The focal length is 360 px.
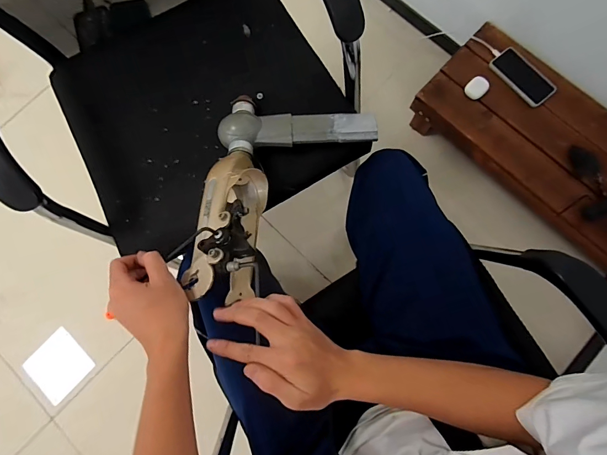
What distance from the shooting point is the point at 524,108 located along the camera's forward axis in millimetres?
878

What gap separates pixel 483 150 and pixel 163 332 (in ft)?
2.750

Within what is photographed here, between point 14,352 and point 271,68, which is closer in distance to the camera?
point 271,68

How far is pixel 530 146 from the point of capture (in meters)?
0.869

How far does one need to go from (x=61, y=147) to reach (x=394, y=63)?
1004 mm

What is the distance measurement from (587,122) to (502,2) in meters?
0.367

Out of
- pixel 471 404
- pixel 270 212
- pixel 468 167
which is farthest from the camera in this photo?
pixel 270 212

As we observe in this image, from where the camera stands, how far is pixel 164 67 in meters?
0.670

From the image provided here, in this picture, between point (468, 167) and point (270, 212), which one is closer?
point (468, 167)

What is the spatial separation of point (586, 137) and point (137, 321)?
3.385ft

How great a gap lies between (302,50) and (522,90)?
599 millimetres

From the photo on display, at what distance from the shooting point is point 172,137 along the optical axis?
0.644 m

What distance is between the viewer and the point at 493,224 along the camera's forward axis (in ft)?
3.292

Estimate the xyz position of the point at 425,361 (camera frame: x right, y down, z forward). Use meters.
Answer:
(0.137, 0.149, 0.405)

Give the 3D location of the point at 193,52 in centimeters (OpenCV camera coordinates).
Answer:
(-21.0, -33.6, 66.9)

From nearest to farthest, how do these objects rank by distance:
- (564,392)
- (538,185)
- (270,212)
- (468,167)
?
(564,392)
(538,185)
(468,167)
(270,212)

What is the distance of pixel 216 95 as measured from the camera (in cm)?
64.6

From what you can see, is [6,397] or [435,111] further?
[6,397]

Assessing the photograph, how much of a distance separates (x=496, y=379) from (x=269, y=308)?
0.830ft

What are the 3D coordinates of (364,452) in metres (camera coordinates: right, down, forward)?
(0.071, 0.261, 0.428)

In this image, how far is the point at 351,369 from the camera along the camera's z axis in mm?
403

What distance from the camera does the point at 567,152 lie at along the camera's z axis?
2.830 ft

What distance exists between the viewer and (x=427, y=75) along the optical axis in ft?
3.545
